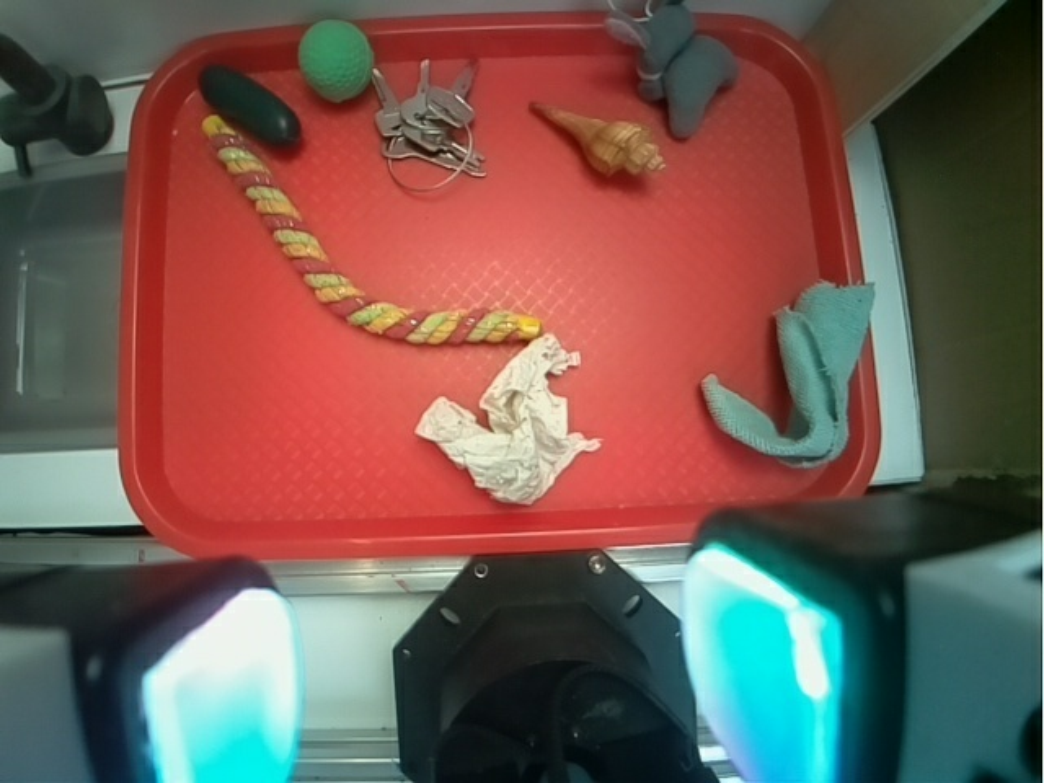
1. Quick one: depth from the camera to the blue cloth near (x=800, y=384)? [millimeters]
302 millimeters.
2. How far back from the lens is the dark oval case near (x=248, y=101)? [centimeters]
31.3 centimeters.
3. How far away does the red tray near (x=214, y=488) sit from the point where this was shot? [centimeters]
31.3 centimeters.
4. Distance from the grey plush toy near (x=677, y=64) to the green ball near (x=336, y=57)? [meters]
0.204 meters.
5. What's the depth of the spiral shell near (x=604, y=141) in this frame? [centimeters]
31.2 centimeters.
